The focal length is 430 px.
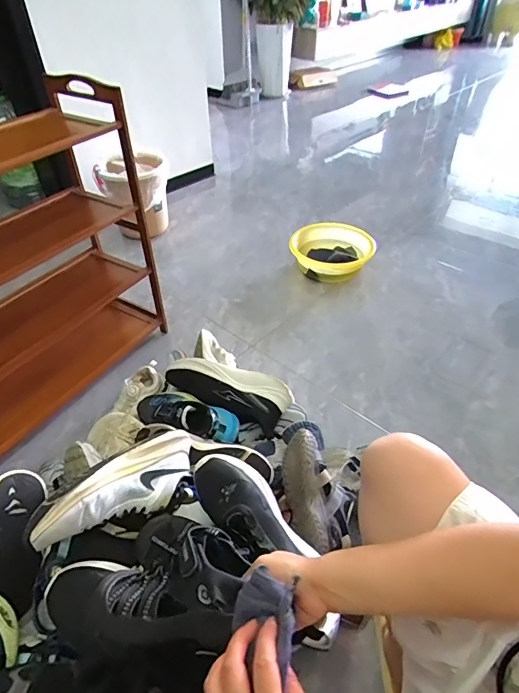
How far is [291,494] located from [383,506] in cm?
35.0

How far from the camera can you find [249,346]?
1.228 meters

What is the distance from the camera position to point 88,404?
1.085m

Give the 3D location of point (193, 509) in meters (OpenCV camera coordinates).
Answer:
(-0.110, 0.271, 0.714)

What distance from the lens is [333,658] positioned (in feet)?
2.258

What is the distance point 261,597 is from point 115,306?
1029 mm

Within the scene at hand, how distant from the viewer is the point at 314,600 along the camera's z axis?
0.422 metres

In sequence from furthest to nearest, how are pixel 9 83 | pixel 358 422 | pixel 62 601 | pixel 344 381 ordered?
1. pixel 9 83
2. pixel 344 381
3. pixel 358 422
4. pixel 62 601

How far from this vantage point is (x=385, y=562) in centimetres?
41.0

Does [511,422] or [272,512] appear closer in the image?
[272,512]

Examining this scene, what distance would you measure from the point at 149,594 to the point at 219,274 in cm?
122.1

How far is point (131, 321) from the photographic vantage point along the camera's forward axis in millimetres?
1237

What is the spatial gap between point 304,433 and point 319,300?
66.7cm

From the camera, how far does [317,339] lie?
4.139 feet

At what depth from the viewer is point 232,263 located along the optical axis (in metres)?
1.553

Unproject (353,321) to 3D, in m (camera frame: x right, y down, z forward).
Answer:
(0.292, -0.079, 1.331)

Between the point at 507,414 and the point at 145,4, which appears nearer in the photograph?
the point at 507,414

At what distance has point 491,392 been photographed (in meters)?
1.093

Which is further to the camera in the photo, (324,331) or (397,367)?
(324,331)

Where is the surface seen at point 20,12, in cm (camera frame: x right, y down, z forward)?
(-71.8, -100.6, 128.8)

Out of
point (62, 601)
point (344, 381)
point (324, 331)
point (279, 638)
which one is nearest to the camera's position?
point (279, 638)

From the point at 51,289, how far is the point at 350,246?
0.976 meters

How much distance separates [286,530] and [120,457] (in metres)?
0.289
